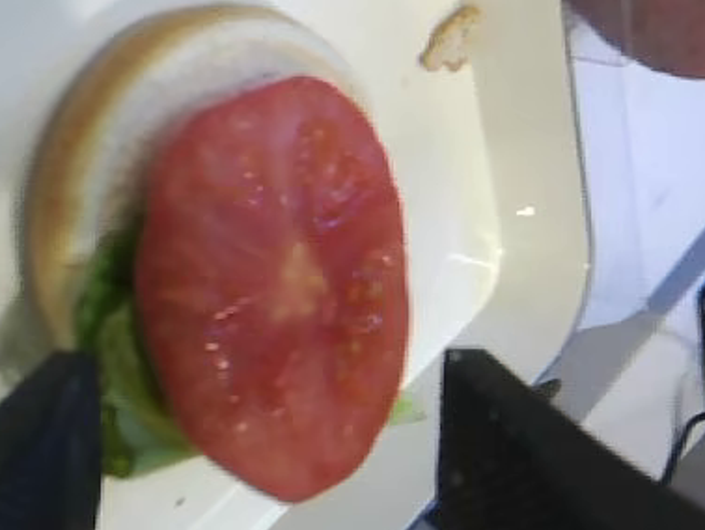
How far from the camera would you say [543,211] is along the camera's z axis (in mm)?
269

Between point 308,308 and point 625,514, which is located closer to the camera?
point 625,514

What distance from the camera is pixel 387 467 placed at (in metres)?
0.245

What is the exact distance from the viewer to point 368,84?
21.9 cm

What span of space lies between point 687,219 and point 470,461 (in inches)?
12.35

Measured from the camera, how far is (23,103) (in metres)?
0.152

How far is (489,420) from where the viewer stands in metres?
0.101

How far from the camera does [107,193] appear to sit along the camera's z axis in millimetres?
151

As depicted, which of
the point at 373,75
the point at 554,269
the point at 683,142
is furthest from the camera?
the point at 683,142

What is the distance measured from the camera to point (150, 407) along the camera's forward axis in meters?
0.157

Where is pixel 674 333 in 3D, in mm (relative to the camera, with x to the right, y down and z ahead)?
(160, 33, 481)

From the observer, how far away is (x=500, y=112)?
25.4 cm

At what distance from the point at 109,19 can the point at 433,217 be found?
4.72 inches

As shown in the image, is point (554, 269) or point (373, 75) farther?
point (554, 269)

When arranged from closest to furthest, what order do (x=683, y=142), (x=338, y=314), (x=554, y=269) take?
1. (x=338, y=314)
2. (x=554, y=269)
3. (x=683, y=142)

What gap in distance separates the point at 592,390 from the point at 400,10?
28.7 centimetres

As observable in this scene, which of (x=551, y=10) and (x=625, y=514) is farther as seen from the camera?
(x=551, y=10)

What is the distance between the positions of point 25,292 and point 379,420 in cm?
7.3

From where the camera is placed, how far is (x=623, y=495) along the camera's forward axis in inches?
3.34

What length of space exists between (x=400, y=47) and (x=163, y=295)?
0.341 feet

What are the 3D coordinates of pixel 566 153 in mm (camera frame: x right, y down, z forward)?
(58, -30, 255)

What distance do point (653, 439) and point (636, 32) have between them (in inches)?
12.57

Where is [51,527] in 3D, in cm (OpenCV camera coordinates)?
(-3.2, 2.8, 9.7)
